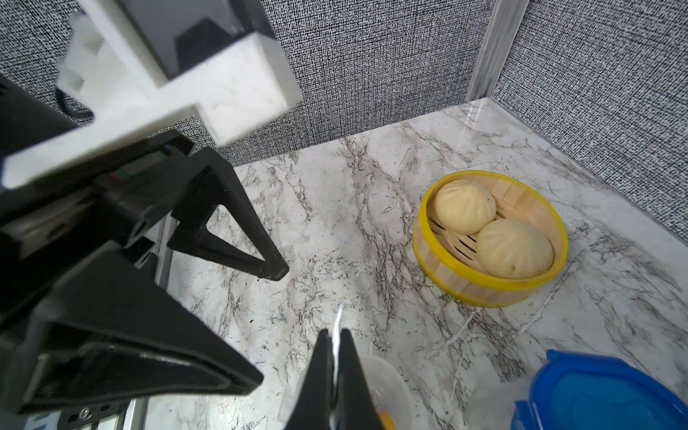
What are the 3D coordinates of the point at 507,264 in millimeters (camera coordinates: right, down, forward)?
(196, 60, 274)

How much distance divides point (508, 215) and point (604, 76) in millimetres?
314

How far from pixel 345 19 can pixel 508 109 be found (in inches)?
17.09

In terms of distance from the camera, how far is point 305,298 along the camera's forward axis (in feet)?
1.089

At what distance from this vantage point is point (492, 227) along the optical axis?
0.980 feet

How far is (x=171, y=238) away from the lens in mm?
152

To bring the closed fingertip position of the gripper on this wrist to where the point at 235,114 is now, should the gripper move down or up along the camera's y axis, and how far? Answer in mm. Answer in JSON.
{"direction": "up", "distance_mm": 74}

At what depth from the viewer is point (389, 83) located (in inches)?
22.19

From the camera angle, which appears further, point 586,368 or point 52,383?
point 586,368

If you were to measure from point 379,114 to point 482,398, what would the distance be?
0.546m

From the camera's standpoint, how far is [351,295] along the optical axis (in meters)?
0.329

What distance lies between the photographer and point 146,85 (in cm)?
6.1

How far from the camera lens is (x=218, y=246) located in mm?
157

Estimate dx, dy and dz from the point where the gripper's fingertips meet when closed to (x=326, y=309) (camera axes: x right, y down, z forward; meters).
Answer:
(-0.012, 0.075, 0.225)

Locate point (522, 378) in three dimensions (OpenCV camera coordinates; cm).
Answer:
(20.1, 17.0, 25.8)

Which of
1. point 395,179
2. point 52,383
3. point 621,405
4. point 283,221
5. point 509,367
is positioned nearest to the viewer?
point 52,383

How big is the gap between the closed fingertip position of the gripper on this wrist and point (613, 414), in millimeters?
162

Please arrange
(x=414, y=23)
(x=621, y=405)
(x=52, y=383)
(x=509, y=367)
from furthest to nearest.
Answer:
(x=414, y=23)
(x=509, y=367)
(x=621, y=405)
(x=52, y=383)

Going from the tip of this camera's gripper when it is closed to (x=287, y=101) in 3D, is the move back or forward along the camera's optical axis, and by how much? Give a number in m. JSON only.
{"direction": "back", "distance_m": 0.031}

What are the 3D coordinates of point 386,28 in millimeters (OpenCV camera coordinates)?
(104, -338, 484)

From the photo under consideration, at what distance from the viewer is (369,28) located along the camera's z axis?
47.6 cm

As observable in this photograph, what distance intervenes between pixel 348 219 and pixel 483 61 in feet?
1.697

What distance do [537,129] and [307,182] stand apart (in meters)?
0.507

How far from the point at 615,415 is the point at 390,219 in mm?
289

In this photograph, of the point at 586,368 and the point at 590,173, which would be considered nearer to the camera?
the point at 586,368

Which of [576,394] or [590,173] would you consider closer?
[576,394]

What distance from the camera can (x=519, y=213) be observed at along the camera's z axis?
1.085 feet
